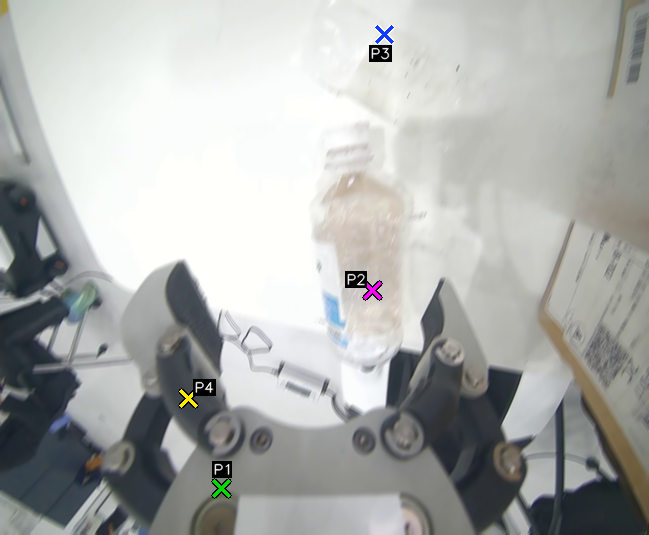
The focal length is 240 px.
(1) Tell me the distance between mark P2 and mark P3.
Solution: 6.6 in
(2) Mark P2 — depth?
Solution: 7.0 in
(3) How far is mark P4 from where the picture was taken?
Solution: 2.6 in
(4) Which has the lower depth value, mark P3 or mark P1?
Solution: mark P1
